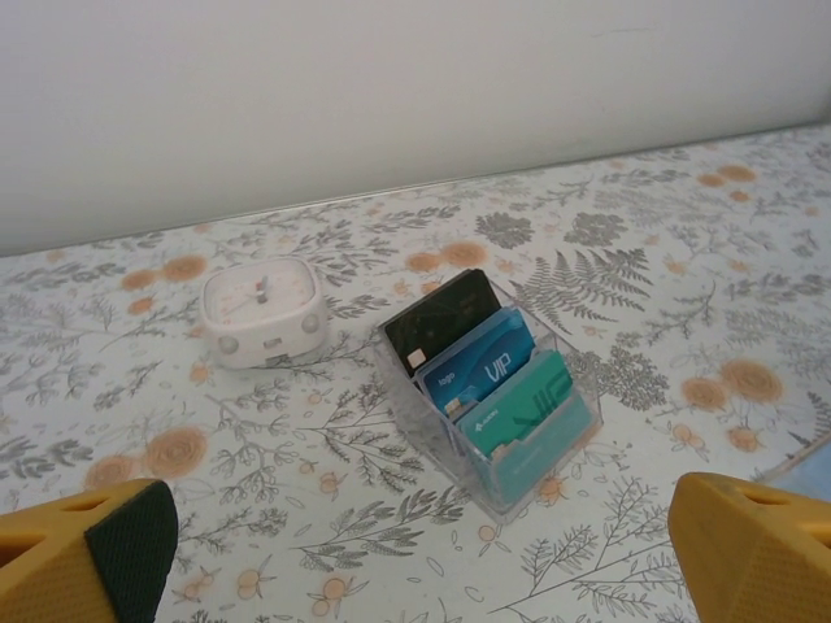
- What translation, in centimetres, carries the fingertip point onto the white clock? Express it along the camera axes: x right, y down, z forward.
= -11.3, -3.6, 29.0
